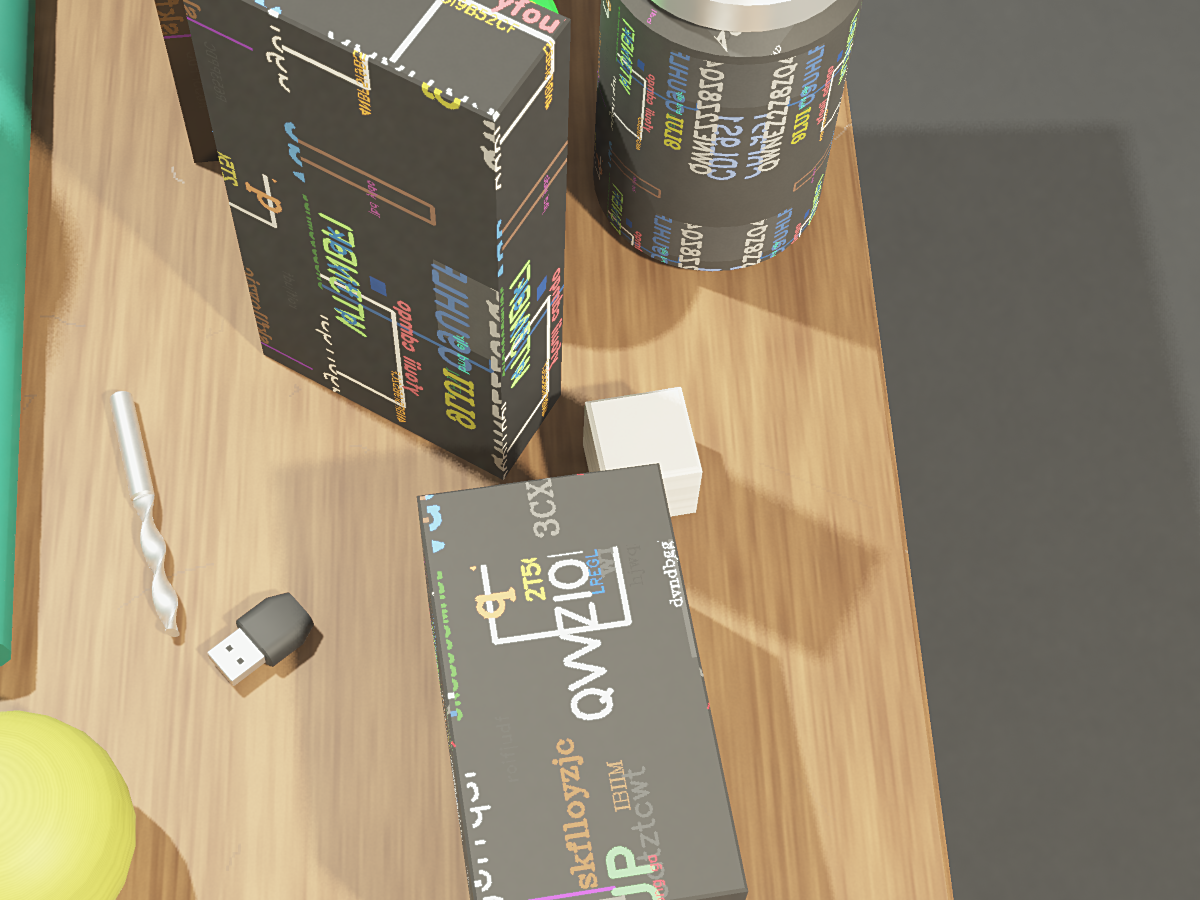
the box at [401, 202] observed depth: 0.51 m
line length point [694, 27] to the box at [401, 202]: 0.10 m
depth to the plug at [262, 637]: 0.58 m
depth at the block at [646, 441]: 0.59 m
